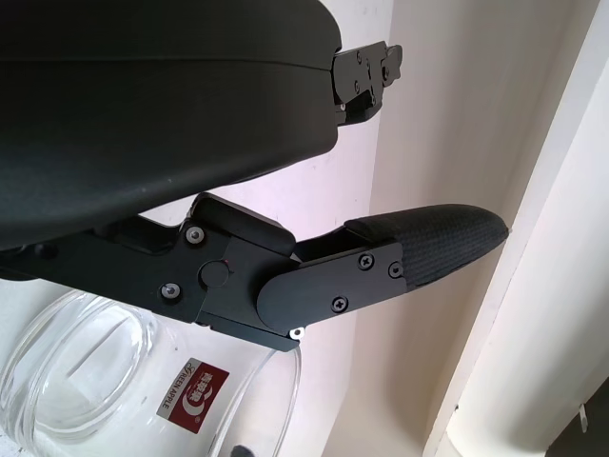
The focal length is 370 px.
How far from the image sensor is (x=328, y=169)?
1.365 feet

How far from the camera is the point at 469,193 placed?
553 mm

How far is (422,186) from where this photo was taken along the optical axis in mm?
578

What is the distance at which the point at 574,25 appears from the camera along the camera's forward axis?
1.302 feet

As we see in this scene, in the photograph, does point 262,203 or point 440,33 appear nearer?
point 262,203

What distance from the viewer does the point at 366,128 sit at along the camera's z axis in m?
0.50

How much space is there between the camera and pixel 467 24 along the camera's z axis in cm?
45.6

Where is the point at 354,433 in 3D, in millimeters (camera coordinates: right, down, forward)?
(133, 544, 976)

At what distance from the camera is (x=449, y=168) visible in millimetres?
547

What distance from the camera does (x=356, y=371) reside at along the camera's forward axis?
0.89 meters

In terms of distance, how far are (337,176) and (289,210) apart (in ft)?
0.36

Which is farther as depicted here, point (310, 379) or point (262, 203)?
point (310, 379)

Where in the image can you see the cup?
(105, 381)

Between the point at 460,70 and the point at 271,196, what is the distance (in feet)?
1.09

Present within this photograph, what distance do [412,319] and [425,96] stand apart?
0.44 meters

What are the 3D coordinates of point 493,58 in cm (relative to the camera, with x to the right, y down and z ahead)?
(23.5, -20.9, 46.0)

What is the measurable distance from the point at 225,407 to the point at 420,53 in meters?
0.49
